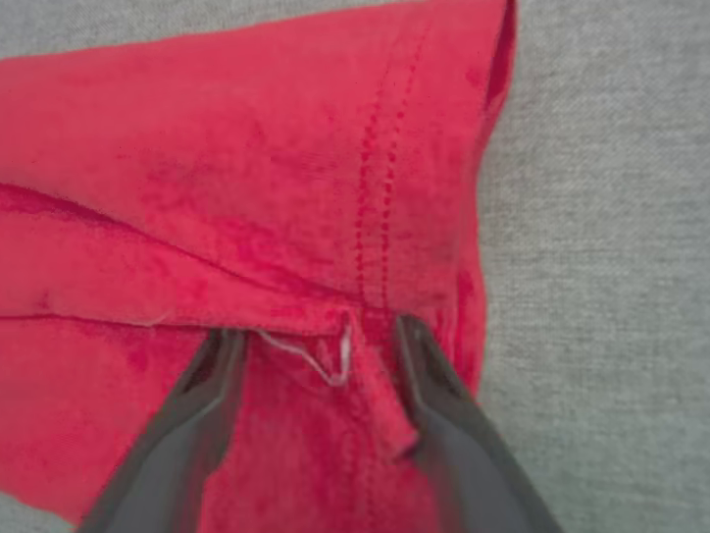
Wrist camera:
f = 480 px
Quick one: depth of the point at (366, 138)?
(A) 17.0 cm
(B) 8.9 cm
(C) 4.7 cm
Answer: B
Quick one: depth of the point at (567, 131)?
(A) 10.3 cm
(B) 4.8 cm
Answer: A
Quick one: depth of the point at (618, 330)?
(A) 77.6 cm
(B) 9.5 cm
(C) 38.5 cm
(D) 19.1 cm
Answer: B
